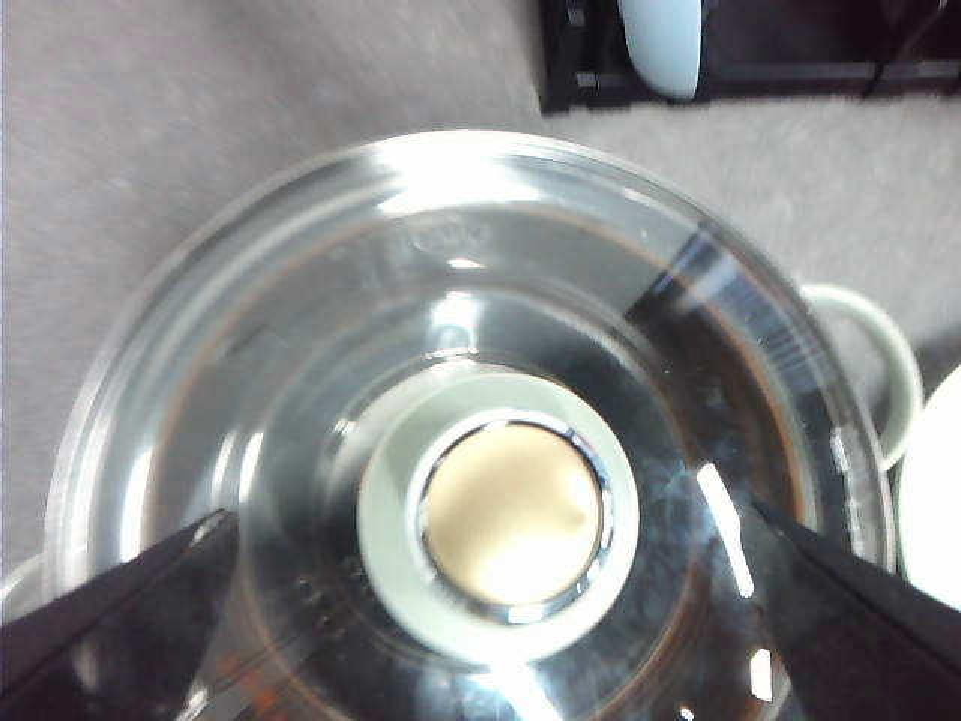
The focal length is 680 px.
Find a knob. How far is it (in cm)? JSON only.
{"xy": [503, 509], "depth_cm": 14.8}
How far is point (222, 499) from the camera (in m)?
0.236
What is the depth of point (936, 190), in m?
0.392
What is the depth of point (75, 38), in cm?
37.0
